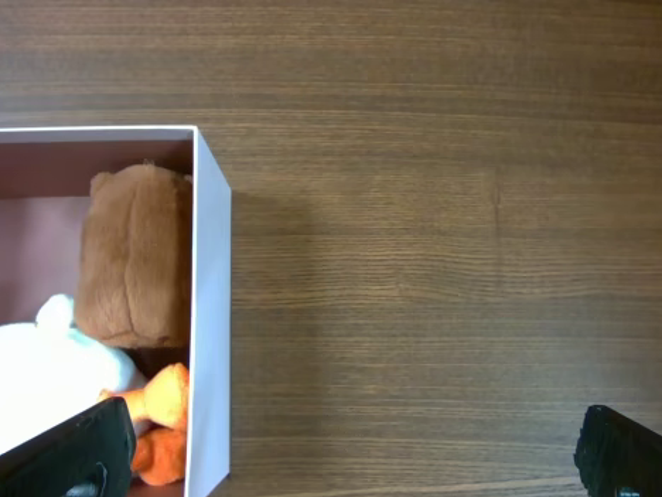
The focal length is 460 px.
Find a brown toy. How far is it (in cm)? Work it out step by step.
Location: (133, 296)
Endpoints: (132, 347), (135, 166)
Span in the image = √((135 - 132)² + (347 - 166)²) = 181 px
Real span ≈ 9.9 cm
Depth = focal length · real span / span in the image = 460 · 9.9 / 181 = 25.2 cm
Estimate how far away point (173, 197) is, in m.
0.251
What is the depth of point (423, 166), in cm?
34.7
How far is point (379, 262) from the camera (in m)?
0.326
